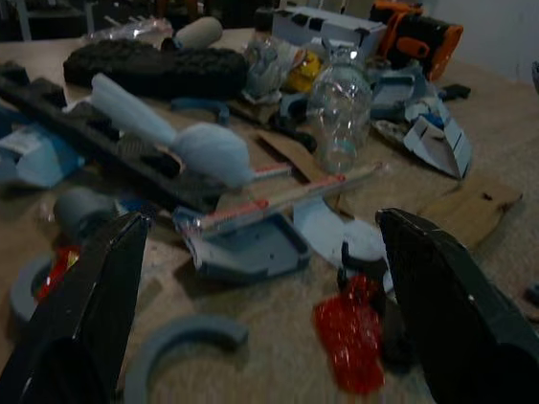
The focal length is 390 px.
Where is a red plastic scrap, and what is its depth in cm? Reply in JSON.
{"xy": [347, 343], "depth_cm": 19.3}
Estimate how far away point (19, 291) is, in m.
0.189
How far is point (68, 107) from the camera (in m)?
0.314
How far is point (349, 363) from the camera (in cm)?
18.5
